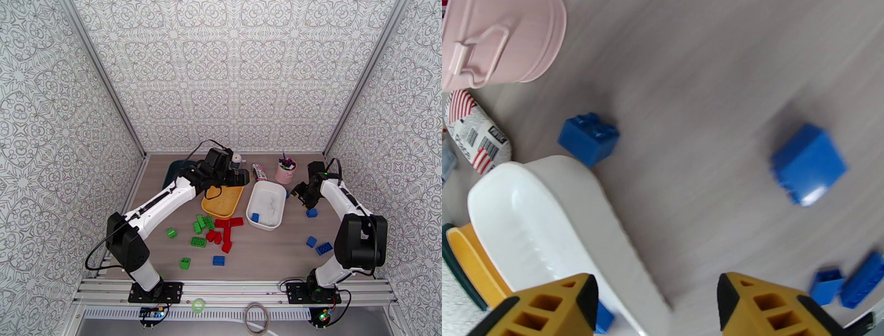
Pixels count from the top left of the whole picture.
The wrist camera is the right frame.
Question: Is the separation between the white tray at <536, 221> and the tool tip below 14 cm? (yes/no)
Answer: no

